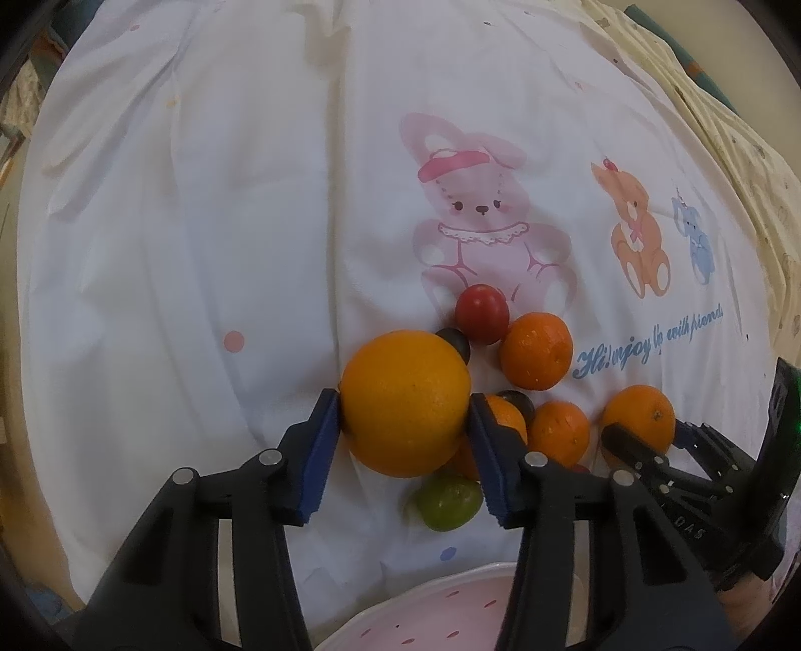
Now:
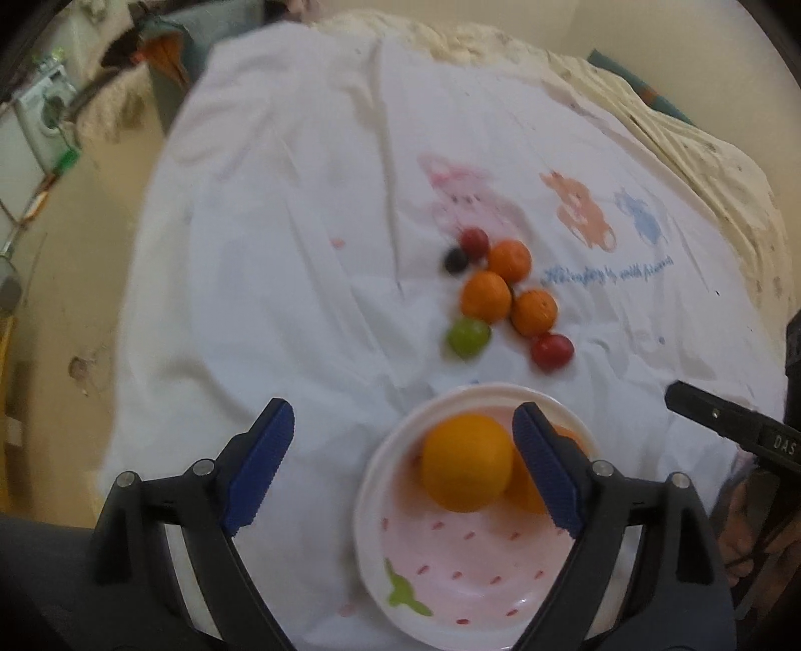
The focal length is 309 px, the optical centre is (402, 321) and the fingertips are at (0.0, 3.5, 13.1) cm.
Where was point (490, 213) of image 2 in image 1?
[518, 240]
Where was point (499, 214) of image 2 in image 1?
[531, 243]
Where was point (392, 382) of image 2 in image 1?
[333, 577]
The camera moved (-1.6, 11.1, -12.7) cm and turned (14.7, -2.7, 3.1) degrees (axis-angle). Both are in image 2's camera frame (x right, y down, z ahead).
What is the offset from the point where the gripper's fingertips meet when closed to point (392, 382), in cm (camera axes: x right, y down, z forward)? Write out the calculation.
In image 1: (333, 577)
Lens distortion: too large to triangulate
Depth by eye: about 20.8 cm
Right of the camera = (x - centre x) * depth / focal length = (392 - 402) * 20.8 / 309 = -0.7 cm
Down from the camera = (y - centre y) * depth / focal length = (382 - 321) * 20.8 / 309 = 4.1 cm
From the fingertips = (right, down, depth) - fingertips = (-0.7, 4.1, 20.8) - (0.0, 3.5, 13.1) = (-0.7, 0.6, 7.7) cm
If I closed now, would that point be between the fingertips? no
